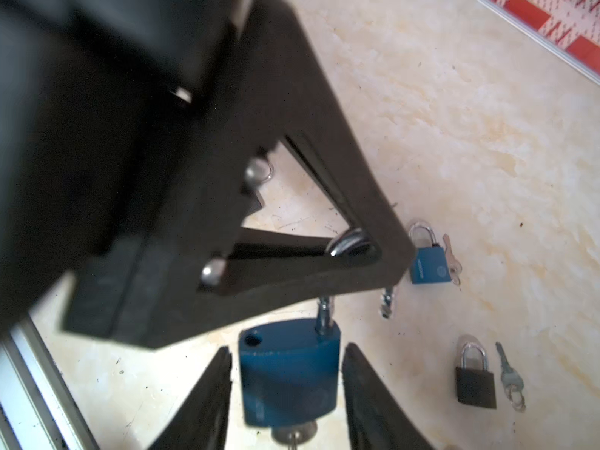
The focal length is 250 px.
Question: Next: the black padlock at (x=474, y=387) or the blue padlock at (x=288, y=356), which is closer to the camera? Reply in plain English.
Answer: The blue padlock.

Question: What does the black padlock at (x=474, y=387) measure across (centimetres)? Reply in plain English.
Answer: Best guess: 3.5 centimetres.

